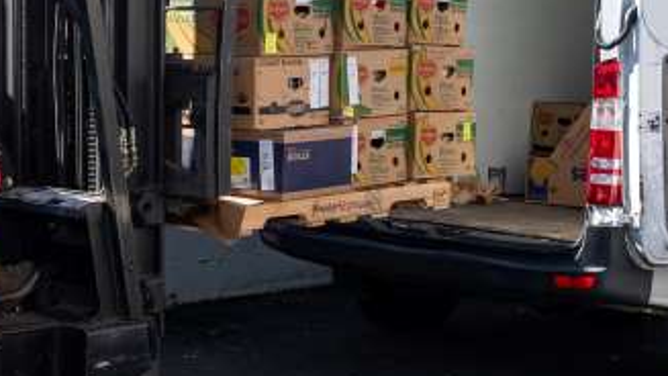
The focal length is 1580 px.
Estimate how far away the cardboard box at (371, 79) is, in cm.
612.5
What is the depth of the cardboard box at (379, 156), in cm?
613.7
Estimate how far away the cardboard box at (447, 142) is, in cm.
632.0
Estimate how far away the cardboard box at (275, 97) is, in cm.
573.4
